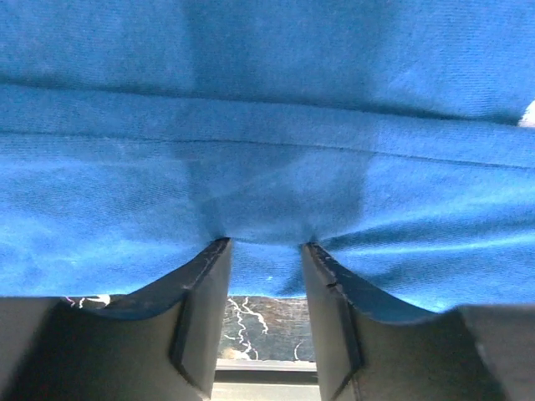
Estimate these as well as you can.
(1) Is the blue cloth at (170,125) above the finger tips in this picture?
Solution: yes
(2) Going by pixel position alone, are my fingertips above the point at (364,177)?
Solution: no
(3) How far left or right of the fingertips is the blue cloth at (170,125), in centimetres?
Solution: 2.8 centimetres to the left
